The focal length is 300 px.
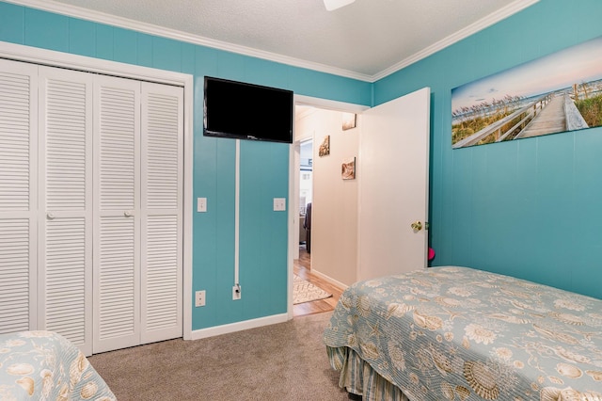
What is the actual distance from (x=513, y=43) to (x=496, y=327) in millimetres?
1828

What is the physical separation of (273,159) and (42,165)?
1.64 m

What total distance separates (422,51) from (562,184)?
1.52 m

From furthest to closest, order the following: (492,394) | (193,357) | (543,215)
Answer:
(193,357), (543,215), (492,394)

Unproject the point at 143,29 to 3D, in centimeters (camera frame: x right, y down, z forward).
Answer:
(-116, -126, 219)

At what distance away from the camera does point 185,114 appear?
236 centimetres

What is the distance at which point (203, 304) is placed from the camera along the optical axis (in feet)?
8.02

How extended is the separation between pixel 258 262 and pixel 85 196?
1395 millimetres

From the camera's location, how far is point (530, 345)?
98cm

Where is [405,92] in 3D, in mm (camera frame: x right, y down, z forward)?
(979, -1006, 2779)

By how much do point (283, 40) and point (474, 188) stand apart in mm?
1857

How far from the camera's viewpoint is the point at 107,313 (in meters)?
2.18

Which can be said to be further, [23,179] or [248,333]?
[248,333]

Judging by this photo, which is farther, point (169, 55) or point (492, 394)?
point (169, 55)

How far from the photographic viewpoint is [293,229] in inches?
110

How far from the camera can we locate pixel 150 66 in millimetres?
2238

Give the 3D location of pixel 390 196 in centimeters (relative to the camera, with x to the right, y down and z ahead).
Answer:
(81, -4, 270)

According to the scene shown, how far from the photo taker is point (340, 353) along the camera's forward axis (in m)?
1.69

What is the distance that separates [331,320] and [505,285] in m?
0.97

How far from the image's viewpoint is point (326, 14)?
203 centimetres

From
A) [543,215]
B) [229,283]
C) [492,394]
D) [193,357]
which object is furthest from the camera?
[229,283]

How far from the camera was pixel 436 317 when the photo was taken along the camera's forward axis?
1.21 meters

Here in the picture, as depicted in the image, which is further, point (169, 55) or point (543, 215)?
point (169, 55)
